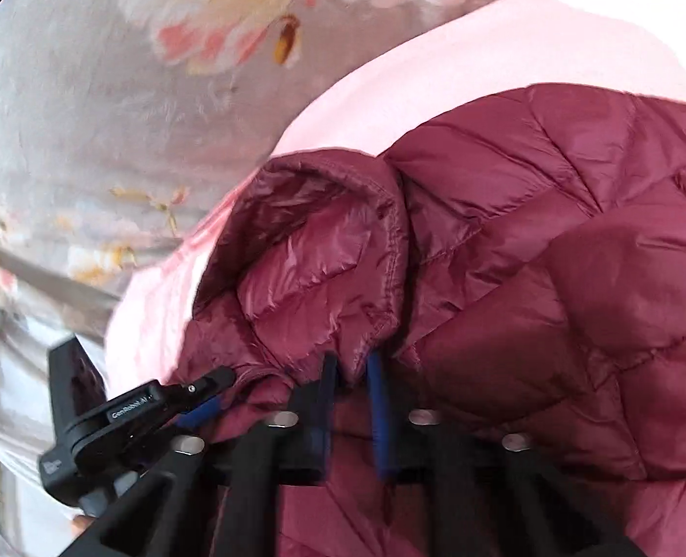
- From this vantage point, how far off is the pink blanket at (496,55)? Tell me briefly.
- 145 mm.
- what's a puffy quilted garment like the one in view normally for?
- keeping warm in cold weather
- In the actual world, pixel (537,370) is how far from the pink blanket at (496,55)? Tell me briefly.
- 199 mm or so.
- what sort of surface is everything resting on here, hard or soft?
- soft, fabric-covered surface
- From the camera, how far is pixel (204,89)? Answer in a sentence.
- I'd say 229 mm.
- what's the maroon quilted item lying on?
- The maroon quilted item is lying on pale pink fabric.
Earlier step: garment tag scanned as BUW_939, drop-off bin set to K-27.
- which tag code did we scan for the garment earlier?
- The garment tag was scanned as BUW_939.
